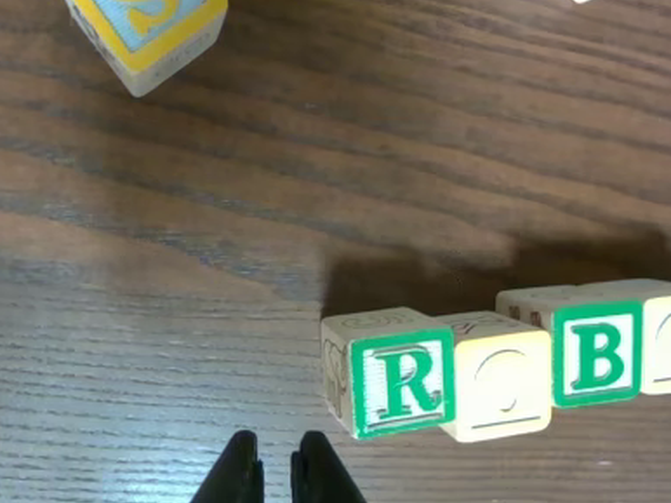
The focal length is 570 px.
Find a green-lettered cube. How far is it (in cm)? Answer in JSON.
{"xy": [386, 347], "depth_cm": 15.0}
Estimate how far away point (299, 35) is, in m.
0.17
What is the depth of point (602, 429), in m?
0.20
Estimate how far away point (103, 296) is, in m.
0.17
